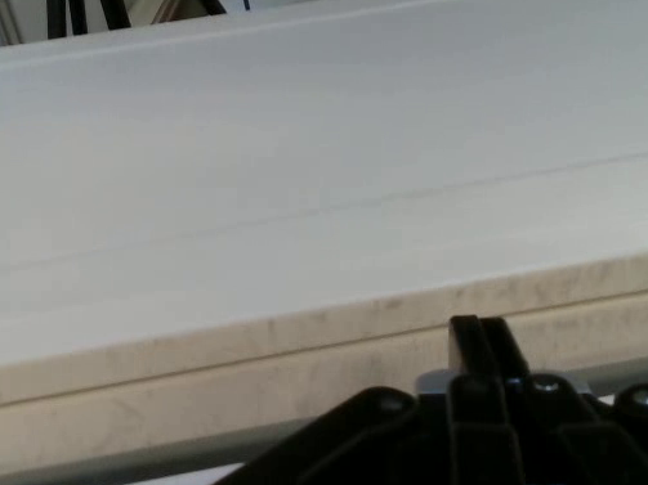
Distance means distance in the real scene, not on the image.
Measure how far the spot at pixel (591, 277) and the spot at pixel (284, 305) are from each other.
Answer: 10 cm.
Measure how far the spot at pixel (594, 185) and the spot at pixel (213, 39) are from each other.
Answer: 27 cm.
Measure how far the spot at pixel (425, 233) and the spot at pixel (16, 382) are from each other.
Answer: 14 cm.
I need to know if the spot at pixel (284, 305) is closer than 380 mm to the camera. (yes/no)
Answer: Yes.
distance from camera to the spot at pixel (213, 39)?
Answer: 47 cm.
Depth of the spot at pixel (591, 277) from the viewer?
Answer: 25 cm.
